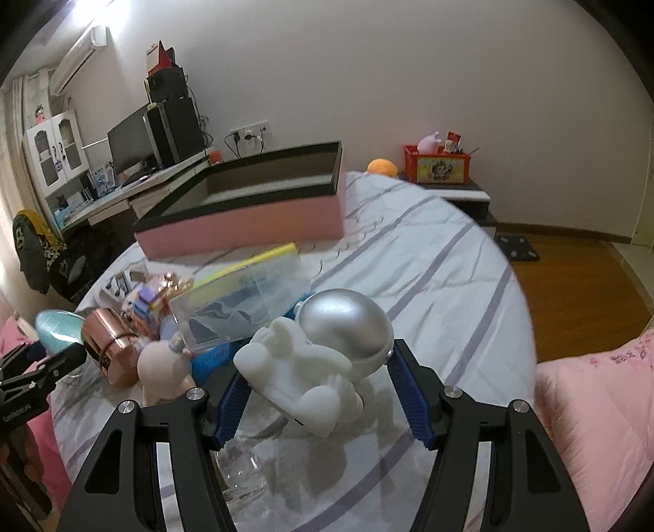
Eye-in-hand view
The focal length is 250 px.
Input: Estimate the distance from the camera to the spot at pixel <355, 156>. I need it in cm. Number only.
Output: 129.2
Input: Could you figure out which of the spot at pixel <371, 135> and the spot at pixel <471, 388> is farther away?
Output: spot at pixel <371, 135>
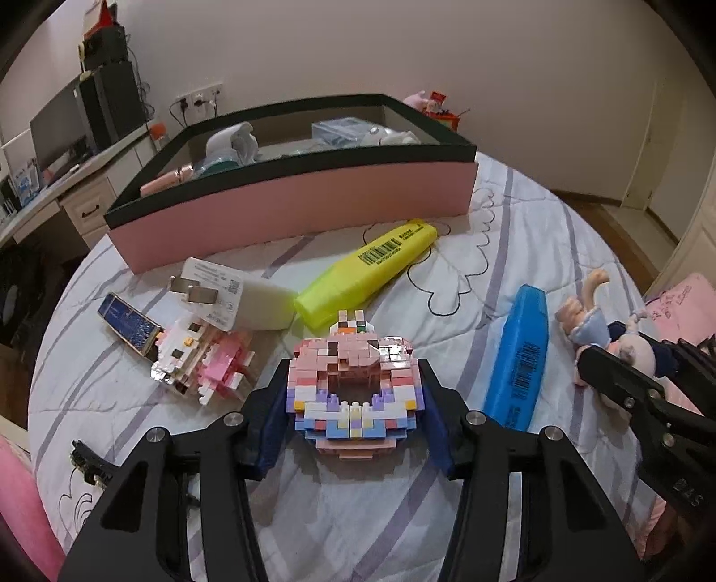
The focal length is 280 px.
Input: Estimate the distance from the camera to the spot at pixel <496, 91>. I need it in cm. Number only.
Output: 106.9
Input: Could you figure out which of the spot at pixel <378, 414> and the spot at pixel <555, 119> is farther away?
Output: spot at pixel <555, 119>
